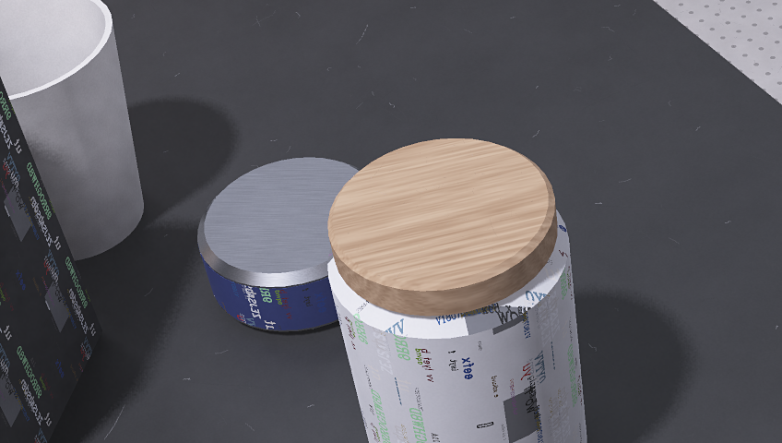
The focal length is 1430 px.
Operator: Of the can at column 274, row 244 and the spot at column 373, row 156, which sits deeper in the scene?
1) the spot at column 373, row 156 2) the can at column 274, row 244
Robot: 1)
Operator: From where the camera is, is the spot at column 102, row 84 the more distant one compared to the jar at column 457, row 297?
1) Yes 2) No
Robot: 1)
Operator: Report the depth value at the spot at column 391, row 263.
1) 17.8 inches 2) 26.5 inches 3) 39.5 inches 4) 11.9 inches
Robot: 1)
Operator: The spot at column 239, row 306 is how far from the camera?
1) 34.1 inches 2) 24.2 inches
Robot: 2)
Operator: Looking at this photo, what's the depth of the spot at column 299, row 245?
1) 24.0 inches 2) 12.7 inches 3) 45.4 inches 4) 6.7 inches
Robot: 1)
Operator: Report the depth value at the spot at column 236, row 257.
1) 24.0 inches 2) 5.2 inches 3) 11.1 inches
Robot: 1)
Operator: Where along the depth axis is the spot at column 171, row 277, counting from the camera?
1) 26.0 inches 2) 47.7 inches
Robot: 1)
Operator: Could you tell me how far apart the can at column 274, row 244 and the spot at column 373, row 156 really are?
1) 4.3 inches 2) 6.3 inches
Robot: 1)
